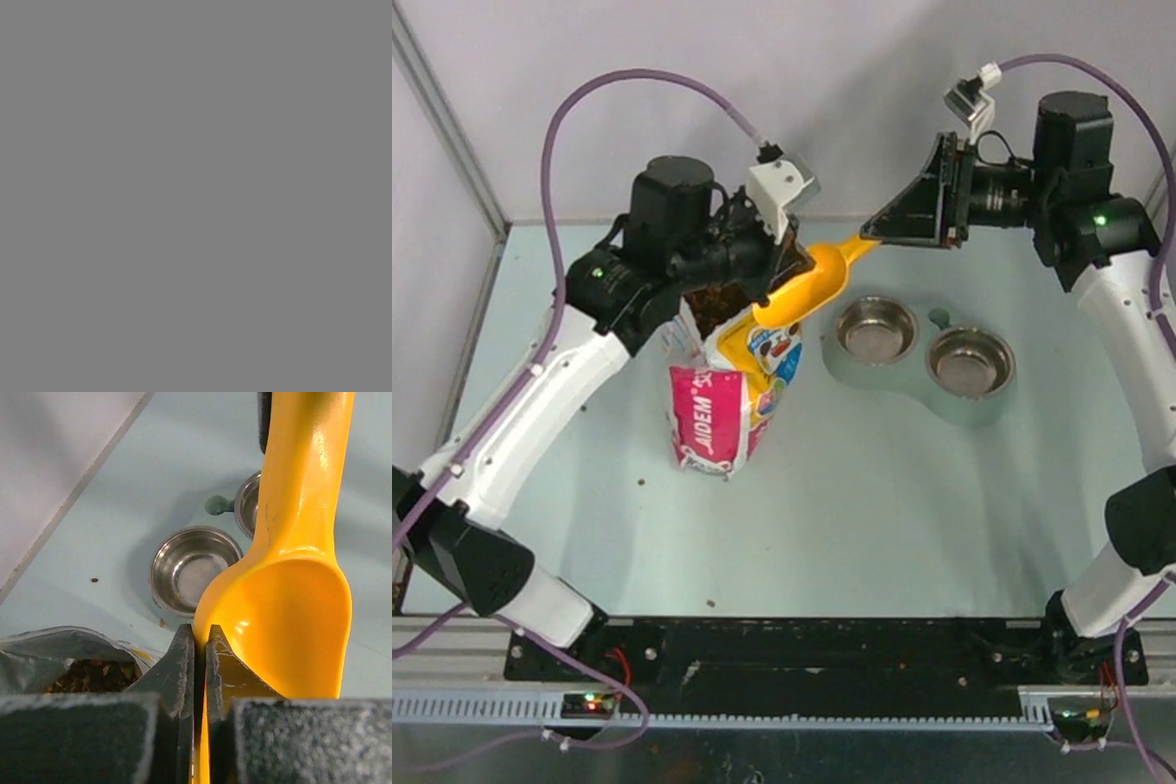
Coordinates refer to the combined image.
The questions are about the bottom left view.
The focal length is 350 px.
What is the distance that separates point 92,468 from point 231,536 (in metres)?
0.317

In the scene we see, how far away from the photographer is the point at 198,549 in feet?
1.694

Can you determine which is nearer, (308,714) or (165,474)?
(308,714)

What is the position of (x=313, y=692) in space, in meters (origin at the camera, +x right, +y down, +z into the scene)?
(0.049, 0.044, 0.144)

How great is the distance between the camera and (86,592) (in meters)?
0.554

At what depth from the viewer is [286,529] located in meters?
0.113

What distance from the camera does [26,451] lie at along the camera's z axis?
0.522 metres

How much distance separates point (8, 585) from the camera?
0.586 m

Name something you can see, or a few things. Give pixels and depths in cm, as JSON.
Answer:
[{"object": "pet food", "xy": [91, 674], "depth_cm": 35.9}]

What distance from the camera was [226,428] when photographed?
613mm

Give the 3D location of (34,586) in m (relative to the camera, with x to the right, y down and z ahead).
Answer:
(-0.262, -0.002, 0.575)

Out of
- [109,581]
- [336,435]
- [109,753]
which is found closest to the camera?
[109,753]

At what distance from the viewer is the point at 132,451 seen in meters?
0.633

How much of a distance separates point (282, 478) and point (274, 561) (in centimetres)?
2.7

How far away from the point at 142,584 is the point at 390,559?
1.195 feet

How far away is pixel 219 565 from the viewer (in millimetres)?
513

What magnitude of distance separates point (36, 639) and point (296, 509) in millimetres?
193

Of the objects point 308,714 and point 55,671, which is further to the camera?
point 55,671
